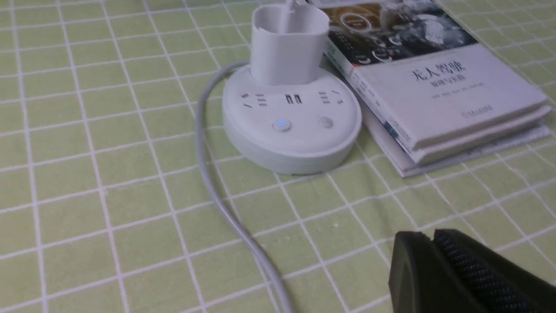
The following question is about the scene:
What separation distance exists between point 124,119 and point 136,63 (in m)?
0.08

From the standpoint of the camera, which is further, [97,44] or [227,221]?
[97,44]

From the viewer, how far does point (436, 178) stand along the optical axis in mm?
378

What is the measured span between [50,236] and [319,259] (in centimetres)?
19.9

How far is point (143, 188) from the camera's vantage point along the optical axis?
0.32 meters

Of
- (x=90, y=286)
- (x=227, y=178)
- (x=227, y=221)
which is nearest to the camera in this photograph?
(x=90, y=286)

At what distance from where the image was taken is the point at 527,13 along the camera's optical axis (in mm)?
620

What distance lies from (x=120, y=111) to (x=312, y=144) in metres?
0.18

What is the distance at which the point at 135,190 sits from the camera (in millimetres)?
320

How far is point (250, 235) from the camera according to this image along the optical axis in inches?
12.21

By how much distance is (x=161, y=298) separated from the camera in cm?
27.0

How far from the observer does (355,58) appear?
409 mm

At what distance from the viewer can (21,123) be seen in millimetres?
345

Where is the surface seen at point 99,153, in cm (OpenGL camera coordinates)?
(-15.4, 0.7, -33.8)

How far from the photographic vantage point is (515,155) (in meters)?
0.41

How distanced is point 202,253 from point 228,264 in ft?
0.07

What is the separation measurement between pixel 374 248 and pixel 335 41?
0.23 metres

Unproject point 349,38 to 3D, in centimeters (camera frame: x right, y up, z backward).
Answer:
(7.7, 13.5, -43.1)

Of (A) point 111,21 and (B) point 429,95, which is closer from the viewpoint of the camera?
(B) point 429,95

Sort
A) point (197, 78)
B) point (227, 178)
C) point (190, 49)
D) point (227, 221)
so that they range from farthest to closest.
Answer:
point (190, 49) > point (197, 78) > point (227, 178) > point (227, 221)

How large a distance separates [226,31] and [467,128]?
0.947 feet

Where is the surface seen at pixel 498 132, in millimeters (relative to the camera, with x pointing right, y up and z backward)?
(221, 29, -399)

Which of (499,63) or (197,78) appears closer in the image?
(197,78)
